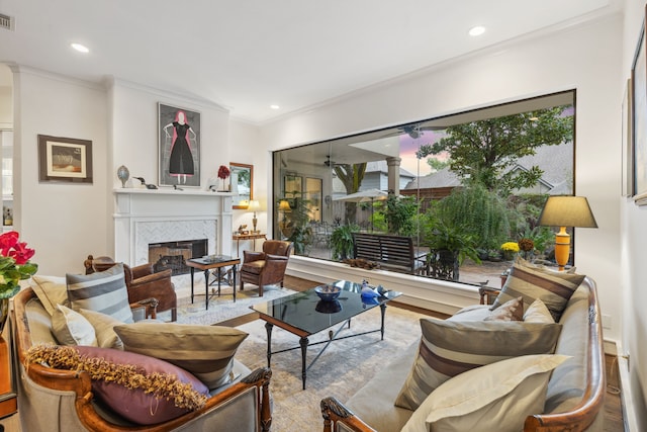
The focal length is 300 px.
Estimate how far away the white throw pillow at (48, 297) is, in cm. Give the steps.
Edges: (51, 276), (51, 315)
Real size ≈ 23.0 cm
Apparent size = 315 - 276 = 39 px
Distance = focal length * real size / apparent size = 300 * 23.0 / 39 = 176.9 cm
